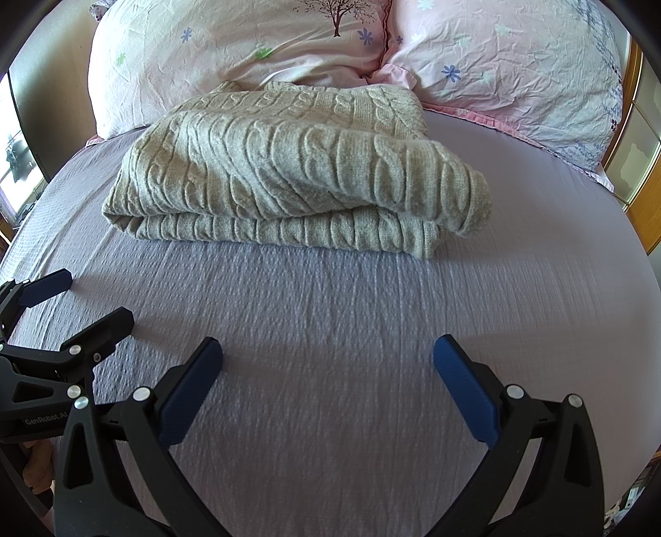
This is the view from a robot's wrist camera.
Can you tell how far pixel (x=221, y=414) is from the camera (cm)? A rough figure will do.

10

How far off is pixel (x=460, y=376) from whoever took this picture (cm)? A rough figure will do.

8

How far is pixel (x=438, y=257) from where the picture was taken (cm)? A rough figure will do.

15

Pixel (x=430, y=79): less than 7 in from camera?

no

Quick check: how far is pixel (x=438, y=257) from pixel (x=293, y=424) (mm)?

125

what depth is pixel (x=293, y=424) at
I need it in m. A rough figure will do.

0.10

